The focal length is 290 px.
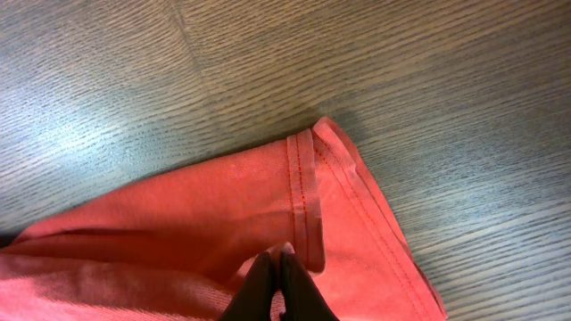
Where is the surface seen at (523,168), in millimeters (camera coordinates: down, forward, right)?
(5, 184, 154)

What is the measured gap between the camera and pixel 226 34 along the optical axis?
0.168 meters

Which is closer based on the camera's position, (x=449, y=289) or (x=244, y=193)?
(x=244, y=193)

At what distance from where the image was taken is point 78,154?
0.625ft

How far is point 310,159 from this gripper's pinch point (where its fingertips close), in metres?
0.091

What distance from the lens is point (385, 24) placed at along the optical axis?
0.164 meters

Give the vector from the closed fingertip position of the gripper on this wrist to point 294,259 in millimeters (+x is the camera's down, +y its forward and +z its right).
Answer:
(-6, -10, 4)

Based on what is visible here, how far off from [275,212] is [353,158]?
61 mm

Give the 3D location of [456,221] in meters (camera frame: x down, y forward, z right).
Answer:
(0.042, 0.195, 0.118)

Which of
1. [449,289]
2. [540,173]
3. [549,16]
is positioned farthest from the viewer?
[449,289]

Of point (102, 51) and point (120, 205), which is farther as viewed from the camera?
point (120, 205)

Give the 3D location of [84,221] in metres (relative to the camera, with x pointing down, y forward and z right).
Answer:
(0.043, 0.199, -0.138)

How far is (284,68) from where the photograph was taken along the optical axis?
17.2 centimetres

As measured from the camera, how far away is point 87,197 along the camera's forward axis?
0.651 ft

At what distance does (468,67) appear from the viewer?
168 millimetres

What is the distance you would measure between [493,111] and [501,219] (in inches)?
2.95

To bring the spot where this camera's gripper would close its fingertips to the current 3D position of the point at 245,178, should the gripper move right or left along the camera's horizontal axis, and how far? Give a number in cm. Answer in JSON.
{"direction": "left", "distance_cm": 2.3}

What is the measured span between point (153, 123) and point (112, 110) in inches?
1.06

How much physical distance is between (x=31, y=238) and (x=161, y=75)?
155mm

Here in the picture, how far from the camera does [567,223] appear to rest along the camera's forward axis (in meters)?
0.193

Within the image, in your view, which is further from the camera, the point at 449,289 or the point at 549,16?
the point at 449,289

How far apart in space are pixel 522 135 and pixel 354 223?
0.117 meters

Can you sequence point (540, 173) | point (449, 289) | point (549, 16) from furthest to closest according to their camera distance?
point (449, 289)
point (540, 173)
point (549, 16)

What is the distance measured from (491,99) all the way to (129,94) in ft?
0.725

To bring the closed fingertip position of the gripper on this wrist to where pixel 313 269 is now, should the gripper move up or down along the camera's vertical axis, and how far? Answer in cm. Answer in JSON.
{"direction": "down", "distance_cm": 3.7}

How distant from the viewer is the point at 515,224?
194mm

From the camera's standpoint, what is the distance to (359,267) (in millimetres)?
199
